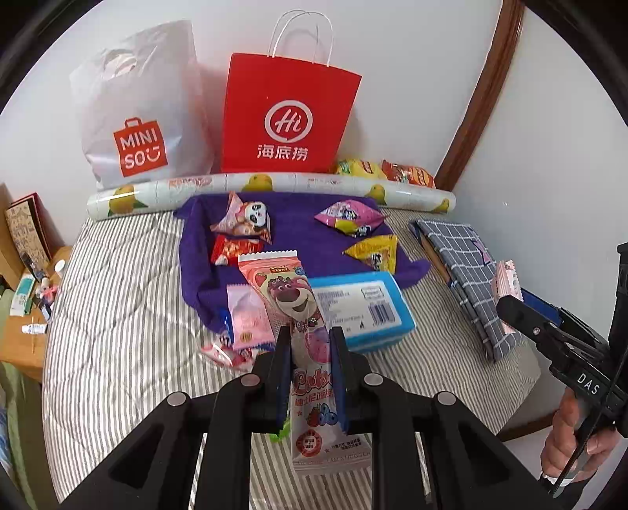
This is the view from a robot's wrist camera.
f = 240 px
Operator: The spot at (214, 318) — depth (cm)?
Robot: 25.8
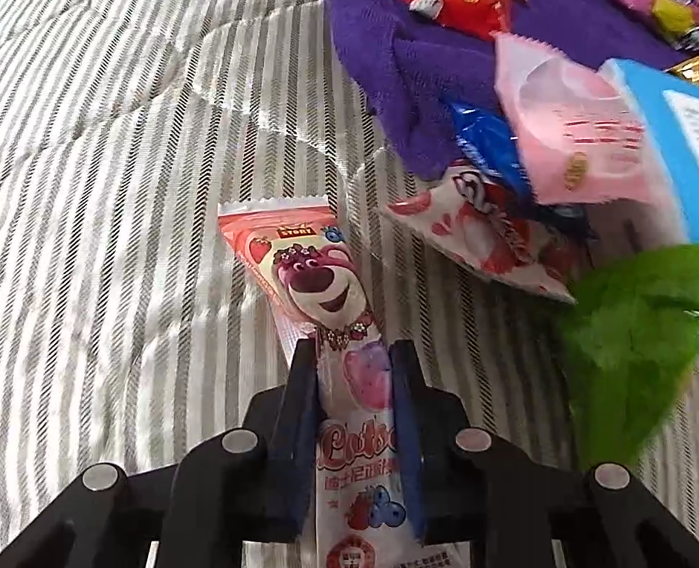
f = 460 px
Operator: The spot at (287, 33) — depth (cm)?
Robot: 20.0
